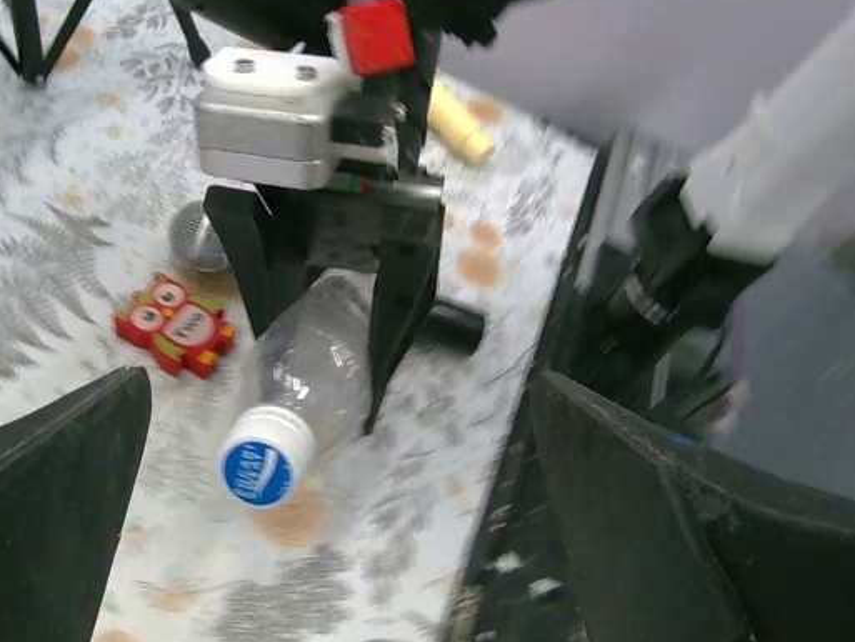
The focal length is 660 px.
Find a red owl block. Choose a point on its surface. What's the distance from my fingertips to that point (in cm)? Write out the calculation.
Where the fingertips would meet: pixel (340, 385), depth ≈ 14.9 cm
Red owl block: pixel (184, 329), depth ≈ 42.0 cm
Forward = object depth − fingertip depth = 42.0 − 14.9 = 27.1 cm
Right of the fingertips ≈ -10.3 cm
Down from the fingertips ≈ -0.3 cm
Total distance = √(forward² + right² + down²) = √(27.1² + (-10.3)² + (-0.3)²) = 29.0 cm
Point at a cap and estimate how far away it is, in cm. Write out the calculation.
Pixel: (269, 449)
Edges: (243, 501), (288, 410)
Size in pixels = √((288 − 243)² + (501 − 410)²) = 102 px
Real size ≈ 3.4 cm
Depth = focal length × real size / size in pixels = 660 × 3.4 / 102 = 22.0 cm
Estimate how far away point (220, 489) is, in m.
0.387
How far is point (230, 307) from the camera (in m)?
0.460
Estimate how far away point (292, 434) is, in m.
0.225
